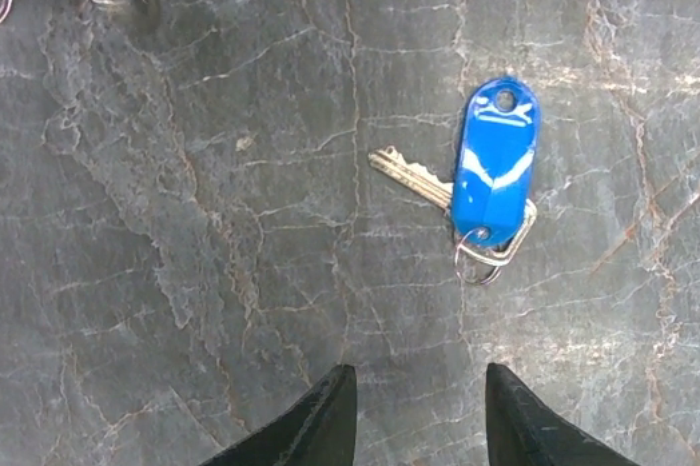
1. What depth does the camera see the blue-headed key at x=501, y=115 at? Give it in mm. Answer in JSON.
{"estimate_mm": 169}
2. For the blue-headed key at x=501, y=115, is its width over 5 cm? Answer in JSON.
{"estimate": false}
